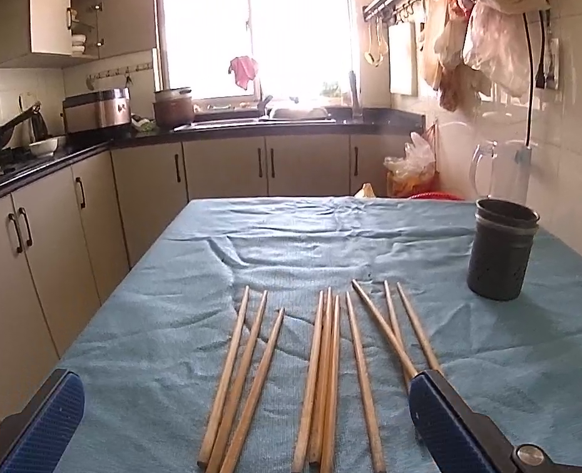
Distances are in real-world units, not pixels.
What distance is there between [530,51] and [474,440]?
0.982 meters

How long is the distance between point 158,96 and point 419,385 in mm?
2086

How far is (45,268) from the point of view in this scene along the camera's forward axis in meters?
1.104

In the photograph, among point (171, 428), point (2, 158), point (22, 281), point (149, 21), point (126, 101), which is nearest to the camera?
point (171, 428)

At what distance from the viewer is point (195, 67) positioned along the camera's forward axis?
2.095 meters

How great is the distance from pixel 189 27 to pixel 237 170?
108.0 centimetres

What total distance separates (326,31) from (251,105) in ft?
2.081

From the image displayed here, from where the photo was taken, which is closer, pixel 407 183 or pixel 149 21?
pixel 407 183

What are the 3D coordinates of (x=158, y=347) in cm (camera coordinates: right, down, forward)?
(-11.9, 10.0, 32.3)

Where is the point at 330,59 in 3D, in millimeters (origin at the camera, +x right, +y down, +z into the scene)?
(247, -1031, 2071)

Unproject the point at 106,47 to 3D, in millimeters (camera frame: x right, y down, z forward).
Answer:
(-1064, -1159, 1920)

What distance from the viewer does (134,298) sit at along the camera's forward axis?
0.402m

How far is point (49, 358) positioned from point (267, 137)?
123.8 cm

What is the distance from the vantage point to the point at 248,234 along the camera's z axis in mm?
593

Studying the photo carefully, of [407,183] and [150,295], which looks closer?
[150,295]

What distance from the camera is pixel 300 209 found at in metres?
0.716

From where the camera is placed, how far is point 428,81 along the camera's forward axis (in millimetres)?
1240

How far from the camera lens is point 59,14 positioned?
141.5 cm

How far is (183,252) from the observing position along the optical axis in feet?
1.733

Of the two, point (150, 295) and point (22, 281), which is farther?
point (22, 281)

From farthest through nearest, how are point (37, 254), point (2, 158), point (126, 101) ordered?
point (126, 101) > point (2, 158) > point (37, 254)

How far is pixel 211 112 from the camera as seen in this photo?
6.939ft

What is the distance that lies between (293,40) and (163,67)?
0.788 meters
